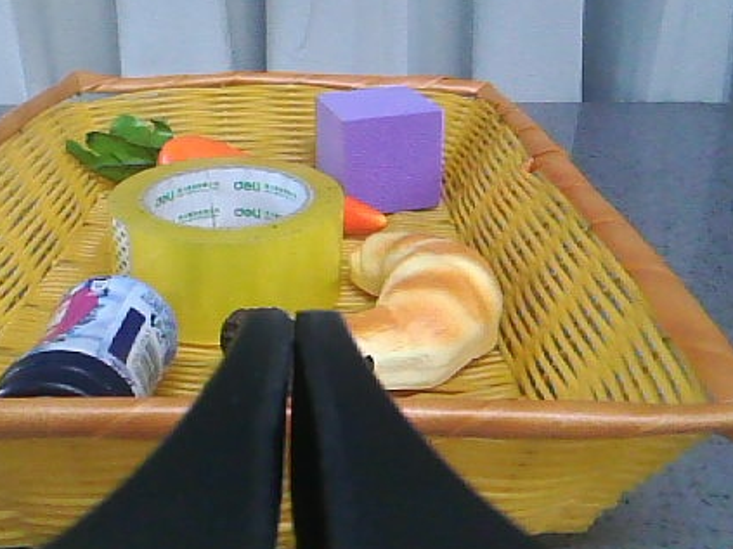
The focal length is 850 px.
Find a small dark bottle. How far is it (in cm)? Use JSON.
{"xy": [92, 343], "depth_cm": 26.7}
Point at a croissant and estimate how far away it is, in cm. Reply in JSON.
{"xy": [427, 305], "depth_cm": 32.2}
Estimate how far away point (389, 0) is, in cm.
72.2
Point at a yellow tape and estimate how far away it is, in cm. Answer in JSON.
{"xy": [229, 234], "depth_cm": 35.6}
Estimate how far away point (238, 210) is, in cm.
44.2
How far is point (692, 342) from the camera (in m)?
0.241
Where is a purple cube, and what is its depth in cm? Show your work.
Location: (382, 144)
Edge pixels: (317, 148), (444, 148)
Span in pixels = 444 - 317 = 127 px
True span ~ 7.4 cm
Depth = focal length * true span / span in pixels = 850 * 7.4 / 127 = 49.5 cm
